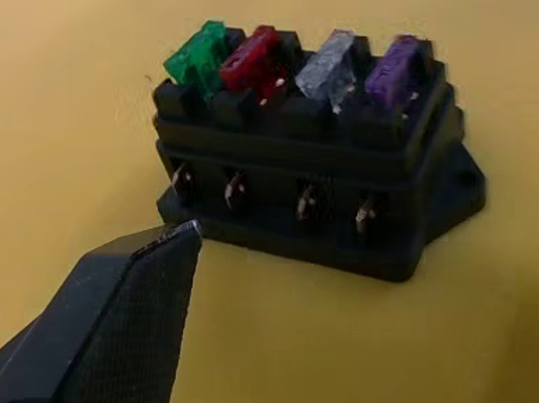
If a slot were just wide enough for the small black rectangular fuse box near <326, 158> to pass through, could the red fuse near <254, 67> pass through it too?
yes
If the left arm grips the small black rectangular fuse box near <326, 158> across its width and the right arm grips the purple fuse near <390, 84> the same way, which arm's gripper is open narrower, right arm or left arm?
right arm
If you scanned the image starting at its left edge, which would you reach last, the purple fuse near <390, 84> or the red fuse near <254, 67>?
the purple fuse
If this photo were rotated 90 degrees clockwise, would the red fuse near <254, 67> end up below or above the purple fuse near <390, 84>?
above
